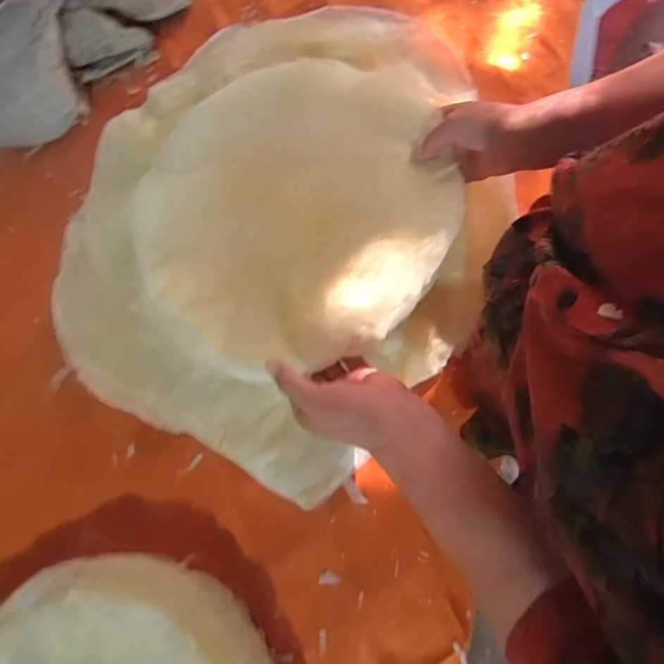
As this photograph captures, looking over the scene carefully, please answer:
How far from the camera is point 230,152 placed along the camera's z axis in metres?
0.56

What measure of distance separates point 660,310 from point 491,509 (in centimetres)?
21.1

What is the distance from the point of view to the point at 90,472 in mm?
589

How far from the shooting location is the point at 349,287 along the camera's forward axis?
0.49 metres

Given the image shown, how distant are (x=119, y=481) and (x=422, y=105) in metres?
0.53

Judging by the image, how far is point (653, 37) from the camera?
4.527 feet

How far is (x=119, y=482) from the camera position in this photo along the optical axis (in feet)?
1.92

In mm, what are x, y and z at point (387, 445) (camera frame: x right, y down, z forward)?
(45, 84, 407)

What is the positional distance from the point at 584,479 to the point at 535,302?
0.10 m

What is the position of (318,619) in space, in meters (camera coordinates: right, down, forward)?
(-0.011, 0.277, 0.551)

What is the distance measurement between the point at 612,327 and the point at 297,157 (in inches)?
16.13

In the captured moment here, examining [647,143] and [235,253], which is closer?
[647,143]

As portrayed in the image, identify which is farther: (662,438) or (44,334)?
(44,334)

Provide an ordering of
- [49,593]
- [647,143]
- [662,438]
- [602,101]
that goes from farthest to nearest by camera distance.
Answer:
1. [49,593]
2. [602,101]
3. [647,143]
4. [662,438]

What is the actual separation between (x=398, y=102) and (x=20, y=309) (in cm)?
52.9

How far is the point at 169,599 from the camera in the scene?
530mm

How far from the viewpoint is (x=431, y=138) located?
47.9 cm

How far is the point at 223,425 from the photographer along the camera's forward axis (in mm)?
564

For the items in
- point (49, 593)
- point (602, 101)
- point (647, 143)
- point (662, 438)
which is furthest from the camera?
point (49, 593)

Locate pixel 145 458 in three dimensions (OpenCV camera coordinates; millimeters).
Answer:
(-203, 130, 588)

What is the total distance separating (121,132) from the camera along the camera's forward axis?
60.2cm

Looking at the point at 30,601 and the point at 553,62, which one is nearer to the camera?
the point at 30,601

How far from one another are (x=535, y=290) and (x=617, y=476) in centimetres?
11.5
